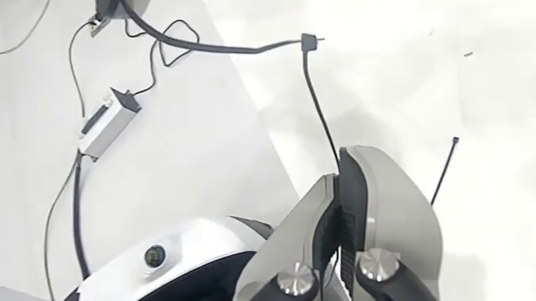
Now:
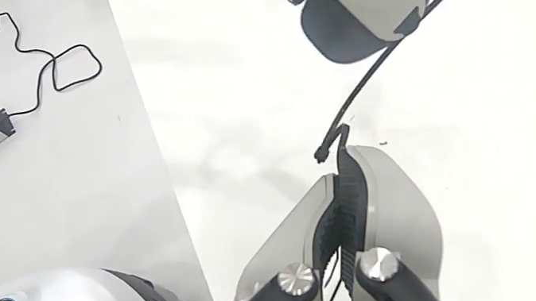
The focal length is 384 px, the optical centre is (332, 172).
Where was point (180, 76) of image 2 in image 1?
[262, 25]
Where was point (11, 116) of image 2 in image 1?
[135, 95]
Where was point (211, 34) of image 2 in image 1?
out of view
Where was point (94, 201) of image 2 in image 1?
[212, 159]
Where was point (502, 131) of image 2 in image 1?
out of view
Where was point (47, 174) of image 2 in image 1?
[171, 141]
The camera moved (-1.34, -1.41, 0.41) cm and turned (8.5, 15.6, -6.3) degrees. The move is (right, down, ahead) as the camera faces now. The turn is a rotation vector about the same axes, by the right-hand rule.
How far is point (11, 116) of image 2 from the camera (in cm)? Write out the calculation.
Match in image 1: (135, 95)
Lens distortion: too large to triangulate
Depth by eye ≈ 121.6 cm
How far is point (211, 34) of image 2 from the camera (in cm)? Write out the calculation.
Match in image 1: out of view, so can't triangulate
Depth by eye ≈ 45.8 cm
